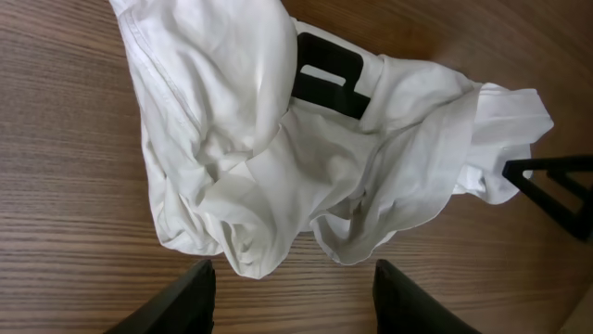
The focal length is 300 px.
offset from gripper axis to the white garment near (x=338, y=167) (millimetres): right: 35, down: 38
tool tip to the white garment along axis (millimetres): 155
